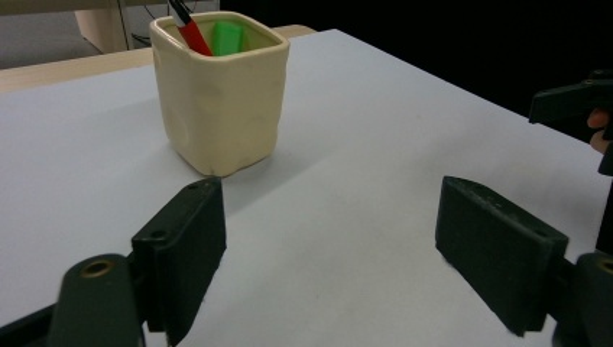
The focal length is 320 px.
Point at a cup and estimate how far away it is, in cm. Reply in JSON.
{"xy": [220, 90], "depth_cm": 21.1}
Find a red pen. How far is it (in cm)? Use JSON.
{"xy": [185, 25], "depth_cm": 19.0}
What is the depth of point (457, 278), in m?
0.242
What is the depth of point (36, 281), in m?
0.188
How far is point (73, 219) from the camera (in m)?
0.223
